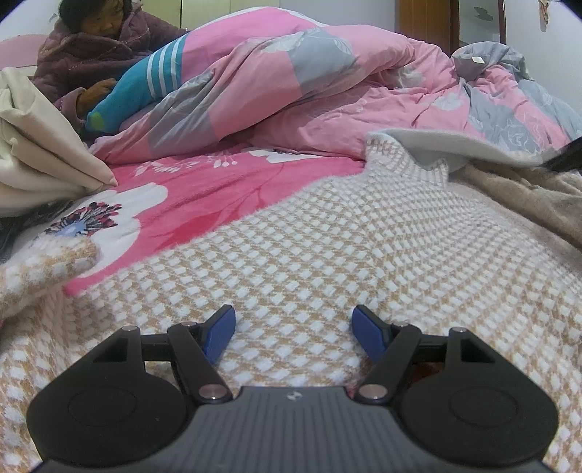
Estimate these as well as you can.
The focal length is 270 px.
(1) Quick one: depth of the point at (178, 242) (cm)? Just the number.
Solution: 23.3
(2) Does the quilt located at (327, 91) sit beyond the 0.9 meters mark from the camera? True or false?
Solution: false
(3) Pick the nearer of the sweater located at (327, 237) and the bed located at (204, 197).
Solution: sweater
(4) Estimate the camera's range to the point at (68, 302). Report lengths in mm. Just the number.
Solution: 145
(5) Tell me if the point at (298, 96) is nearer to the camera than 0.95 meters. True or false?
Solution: true
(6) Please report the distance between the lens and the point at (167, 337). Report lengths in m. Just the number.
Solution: 0.087
